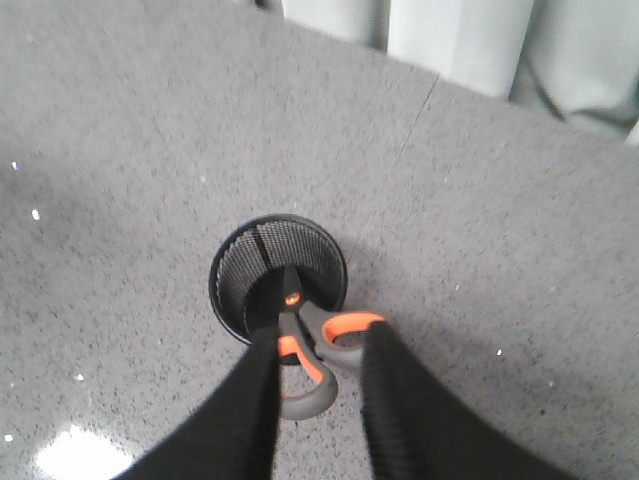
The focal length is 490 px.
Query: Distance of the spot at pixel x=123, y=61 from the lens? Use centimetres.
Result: Roughly 50.6 cm.
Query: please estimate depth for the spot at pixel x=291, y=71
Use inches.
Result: 19.4 in or so.
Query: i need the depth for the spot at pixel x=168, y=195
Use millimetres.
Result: The camera is 444 mm from the spot at pixel x=168, y=195.
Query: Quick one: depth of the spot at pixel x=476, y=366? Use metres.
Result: About 0.378 m.
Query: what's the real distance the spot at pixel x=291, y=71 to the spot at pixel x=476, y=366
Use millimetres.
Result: I'd say 325 mm.
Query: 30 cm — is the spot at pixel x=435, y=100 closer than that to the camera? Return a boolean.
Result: false
